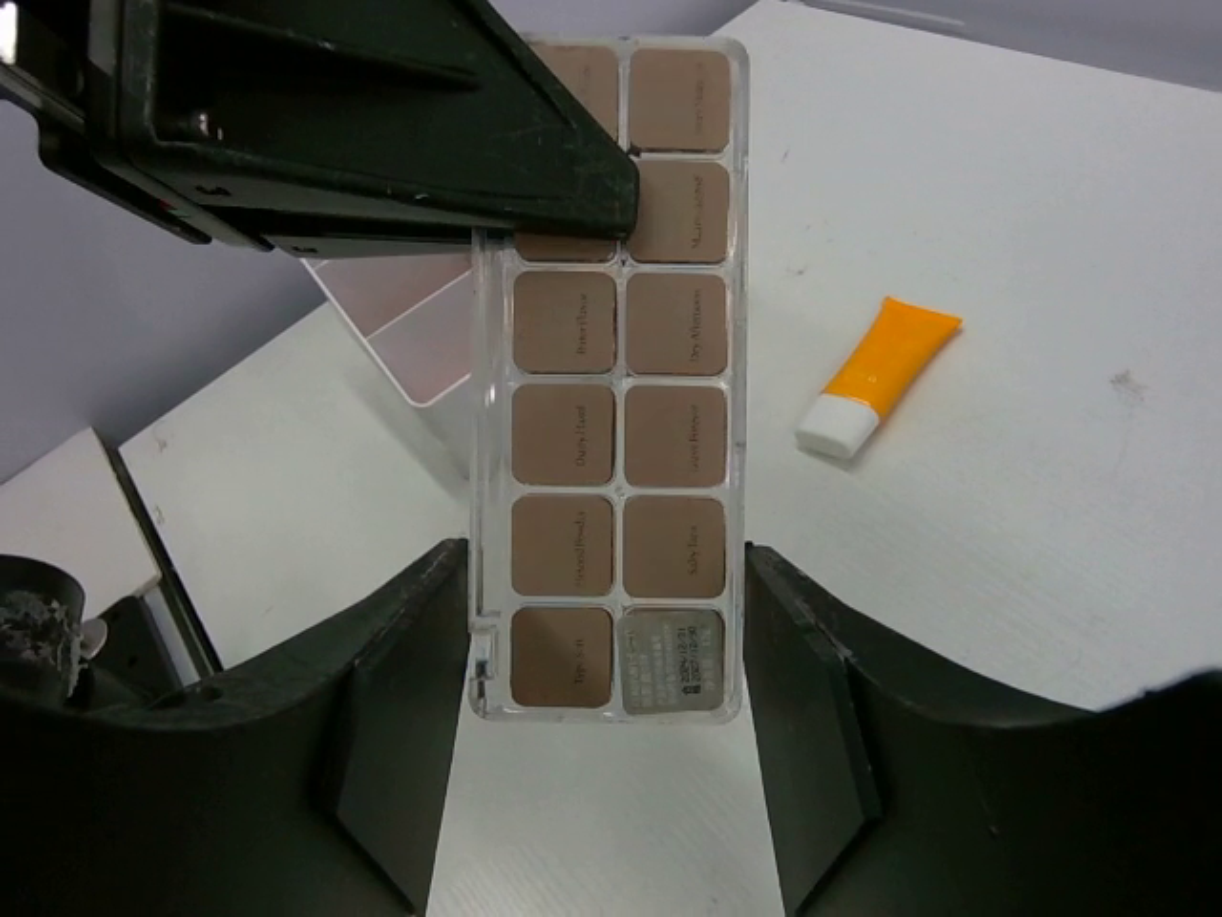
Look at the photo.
> A gripper starting at the camera moves straight at a fixed speed. Which of the white cap at (837, 425) or the palette at (608, 344) takes more time to reach?
(A) the palette
(B) the white cap
B
> Is the white cap at (837, 425) closer to the left or right edge of the photo?
(A) right
(B) left
A
> Select true or false: the palette at (608, 344) is to the right of the white cap at (837, 425).
(A) true
(B) false
B
